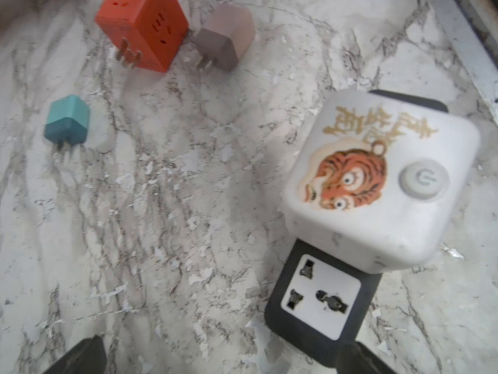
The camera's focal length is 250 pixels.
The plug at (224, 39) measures 4.5cm across.
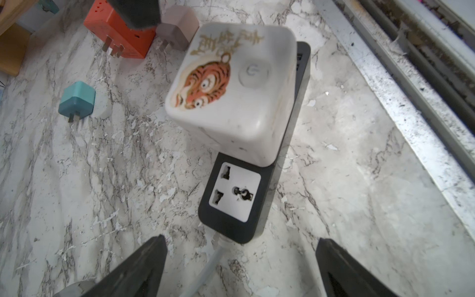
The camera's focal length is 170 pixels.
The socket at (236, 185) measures 3.2cm across.
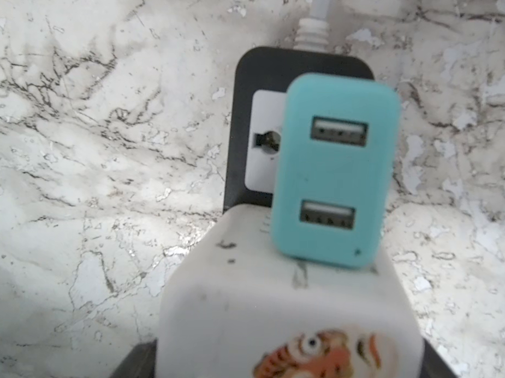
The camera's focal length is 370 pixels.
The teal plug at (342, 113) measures 2.5cm across.
